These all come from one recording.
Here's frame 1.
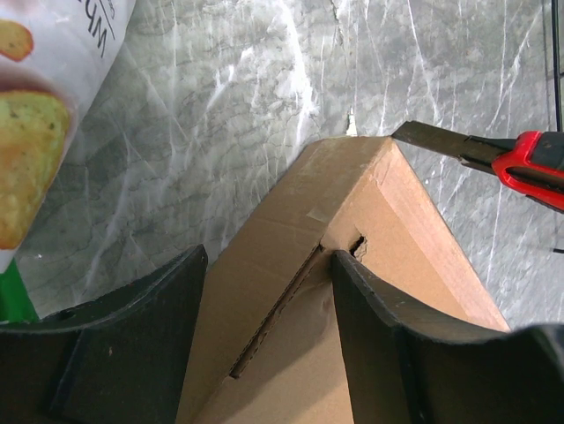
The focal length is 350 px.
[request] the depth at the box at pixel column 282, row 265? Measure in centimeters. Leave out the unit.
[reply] 14.1
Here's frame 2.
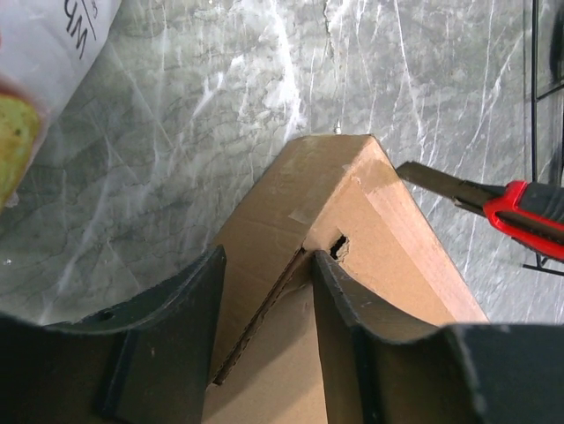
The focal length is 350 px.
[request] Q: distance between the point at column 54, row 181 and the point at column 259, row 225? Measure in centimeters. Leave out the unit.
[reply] 8.7
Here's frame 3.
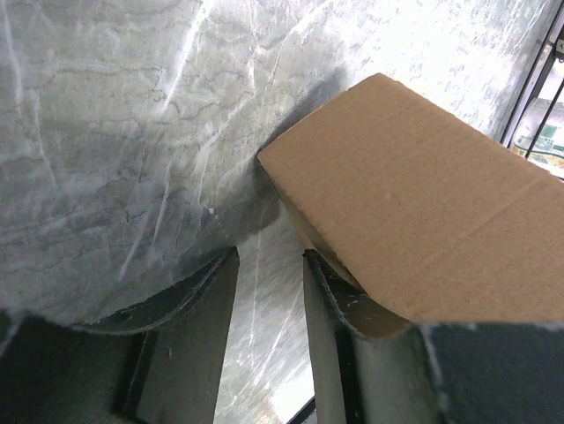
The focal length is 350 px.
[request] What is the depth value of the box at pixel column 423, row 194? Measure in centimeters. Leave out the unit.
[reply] 11.1
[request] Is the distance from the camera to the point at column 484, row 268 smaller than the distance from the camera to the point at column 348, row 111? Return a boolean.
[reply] true
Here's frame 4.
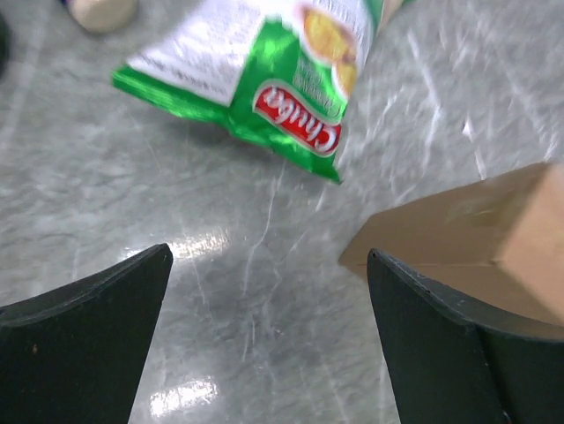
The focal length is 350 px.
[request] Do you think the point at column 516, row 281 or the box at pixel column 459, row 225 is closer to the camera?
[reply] point at column 516, row 281
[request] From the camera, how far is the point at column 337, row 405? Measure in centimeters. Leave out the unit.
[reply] 30.8
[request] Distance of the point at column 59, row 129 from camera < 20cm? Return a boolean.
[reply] false
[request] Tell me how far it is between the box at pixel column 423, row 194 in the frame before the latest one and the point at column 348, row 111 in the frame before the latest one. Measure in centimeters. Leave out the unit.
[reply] 4.6
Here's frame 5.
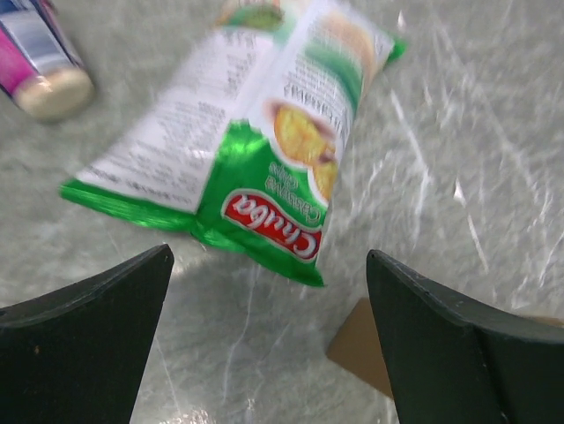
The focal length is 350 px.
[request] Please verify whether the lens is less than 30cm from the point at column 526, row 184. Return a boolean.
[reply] false
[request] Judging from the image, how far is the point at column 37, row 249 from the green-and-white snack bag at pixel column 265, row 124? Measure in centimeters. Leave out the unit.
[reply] 20.5
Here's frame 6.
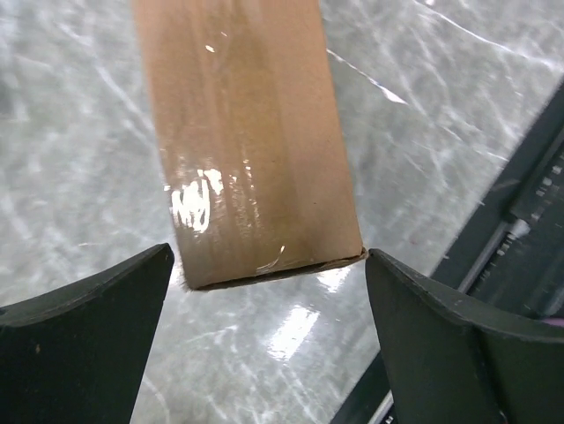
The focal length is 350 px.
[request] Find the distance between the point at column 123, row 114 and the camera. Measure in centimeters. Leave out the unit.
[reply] 29.3
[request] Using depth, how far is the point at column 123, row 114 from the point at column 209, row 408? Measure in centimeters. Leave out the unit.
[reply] 26.6
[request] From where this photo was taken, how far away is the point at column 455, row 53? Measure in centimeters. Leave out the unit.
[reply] 29.4
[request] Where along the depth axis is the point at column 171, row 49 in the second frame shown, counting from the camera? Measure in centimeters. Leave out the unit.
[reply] 15.8
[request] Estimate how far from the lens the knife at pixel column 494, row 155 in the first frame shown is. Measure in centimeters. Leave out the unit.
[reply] 12.7
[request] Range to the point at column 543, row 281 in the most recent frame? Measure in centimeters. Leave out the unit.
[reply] 29.9
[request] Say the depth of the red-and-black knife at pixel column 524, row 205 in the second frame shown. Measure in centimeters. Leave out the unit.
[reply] 12.9
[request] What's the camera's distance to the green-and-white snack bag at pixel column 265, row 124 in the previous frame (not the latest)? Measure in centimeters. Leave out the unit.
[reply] 20.9
